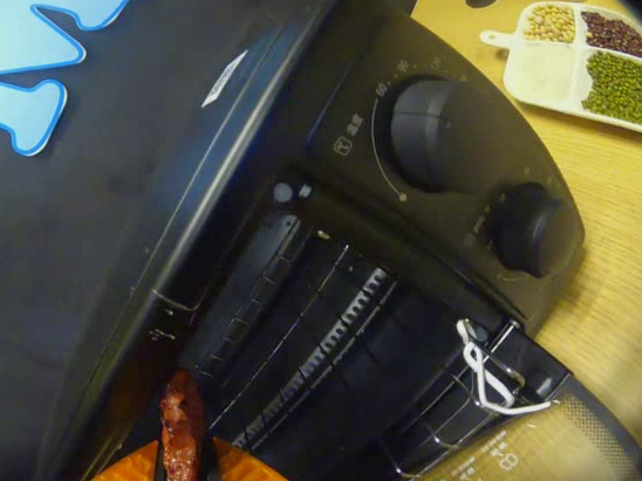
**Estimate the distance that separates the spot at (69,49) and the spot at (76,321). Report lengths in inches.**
The distance is about 16.2 inches.

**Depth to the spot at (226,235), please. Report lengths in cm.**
Estimated at 8.8 centimeters.

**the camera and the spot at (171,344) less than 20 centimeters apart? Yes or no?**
Yes.

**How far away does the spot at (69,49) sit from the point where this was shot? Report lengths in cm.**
The camera is 32.2 centimeters from the spot at (69,49).

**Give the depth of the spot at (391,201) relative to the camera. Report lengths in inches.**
Depth: 4.4 inches.

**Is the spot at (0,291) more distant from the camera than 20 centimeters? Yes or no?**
Yes.

